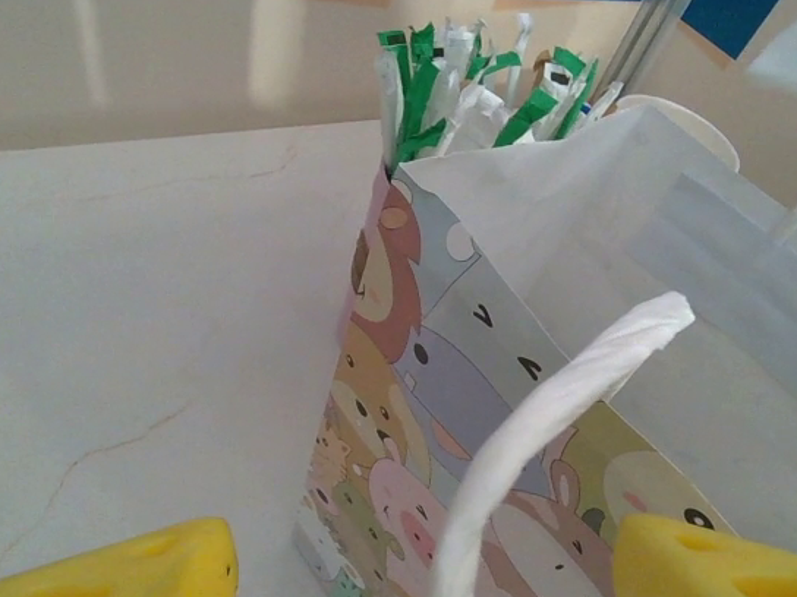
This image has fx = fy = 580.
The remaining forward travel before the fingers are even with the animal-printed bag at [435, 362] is 6.4 cm.
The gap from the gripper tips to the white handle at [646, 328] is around 4.9 cm.
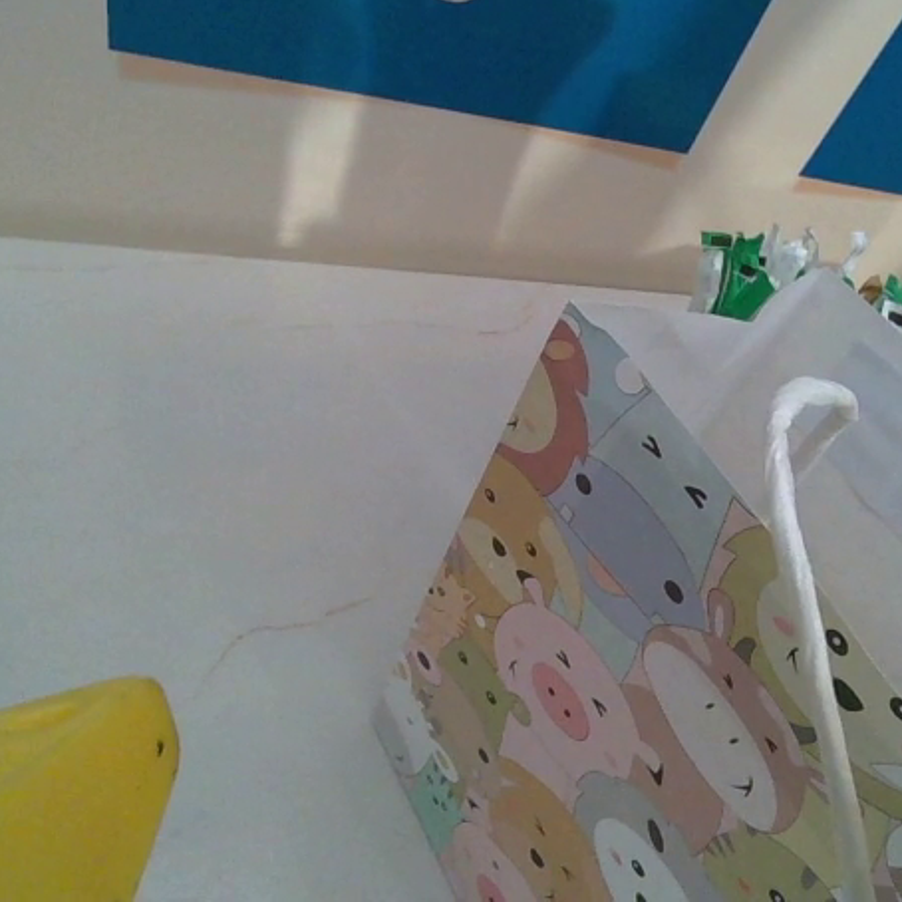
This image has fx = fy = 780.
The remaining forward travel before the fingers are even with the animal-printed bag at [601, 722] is 10.2 cm.
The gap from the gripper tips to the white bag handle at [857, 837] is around 10.2 cm.
